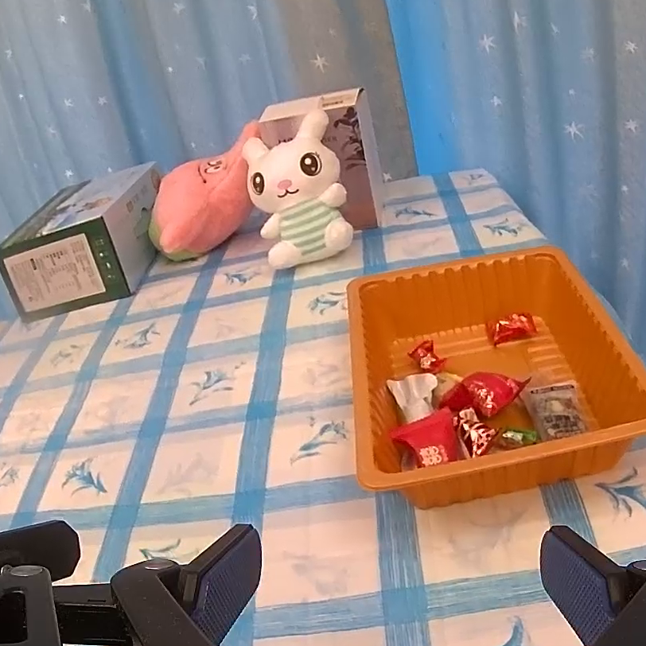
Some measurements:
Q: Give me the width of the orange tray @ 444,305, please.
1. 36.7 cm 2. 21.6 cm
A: 2
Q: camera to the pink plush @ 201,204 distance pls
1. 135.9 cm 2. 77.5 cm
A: 2
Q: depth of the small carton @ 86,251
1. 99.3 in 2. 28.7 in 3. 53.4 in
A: 2
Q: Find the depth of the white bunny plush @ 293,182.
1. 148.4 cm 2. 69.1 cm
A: 2
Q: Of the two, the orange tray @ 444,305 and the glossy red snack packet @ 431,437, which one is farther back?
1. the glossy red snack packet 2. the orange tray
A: 2
